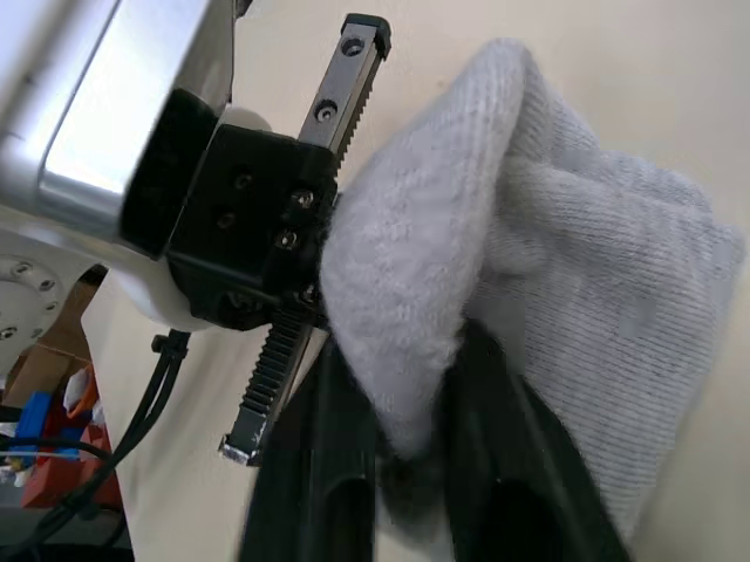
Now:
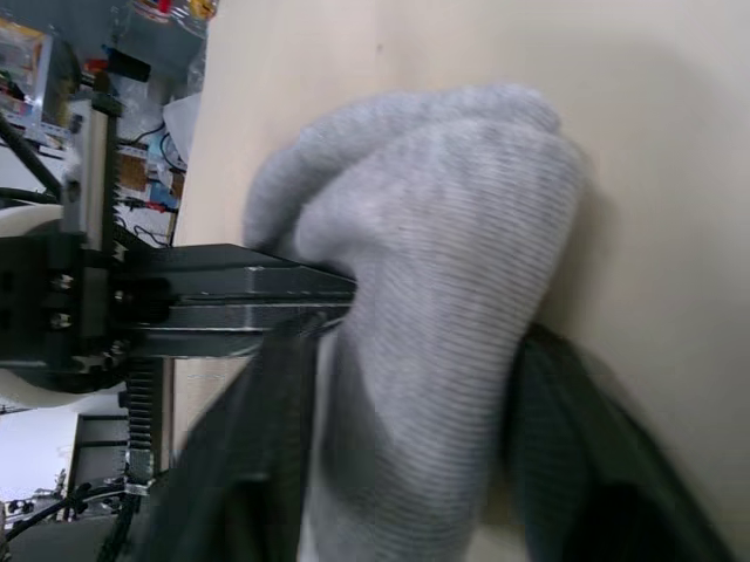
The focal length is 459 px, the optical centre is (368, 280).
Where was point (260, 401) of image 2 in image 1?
on the gripper
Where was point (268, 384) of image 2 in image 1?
on the gripper
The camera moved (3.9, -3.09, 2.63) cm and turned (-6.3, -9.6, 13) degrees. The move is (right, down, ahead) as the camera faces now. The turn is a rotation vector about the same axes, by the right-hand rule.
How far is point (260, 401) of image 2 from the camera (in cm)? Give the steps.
Same point in image 1: it moves with the camera, so can't triangulate
Estimated depth: about 6.5 cm
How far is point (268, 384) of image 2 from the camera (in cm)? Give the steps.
Same point in image 1: it moves with the camera, so can't triangulate
Estimated depth: about 6.7 cm
